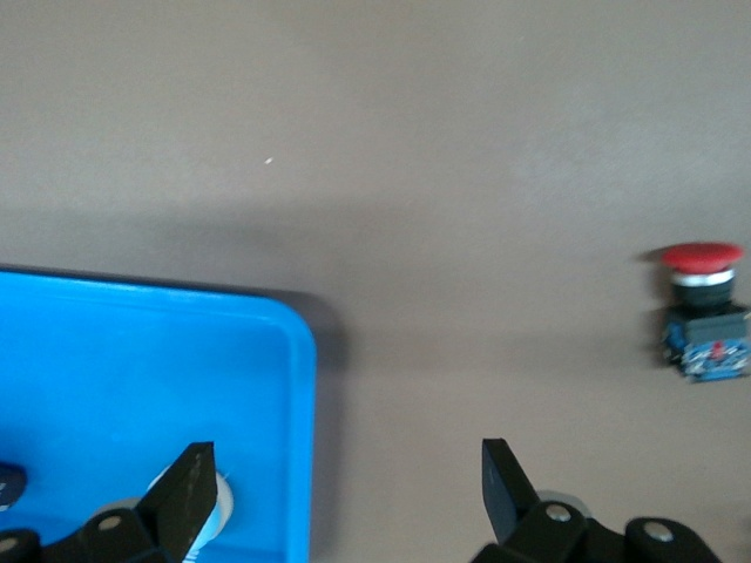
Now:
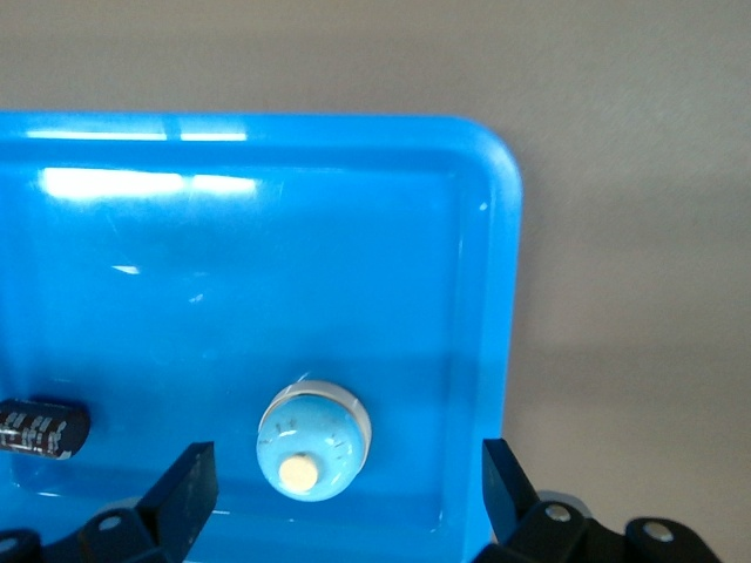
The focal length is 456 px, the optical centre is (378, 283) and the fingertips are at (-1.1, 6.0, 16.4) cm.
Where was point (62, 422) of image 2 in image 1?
[3, 483]
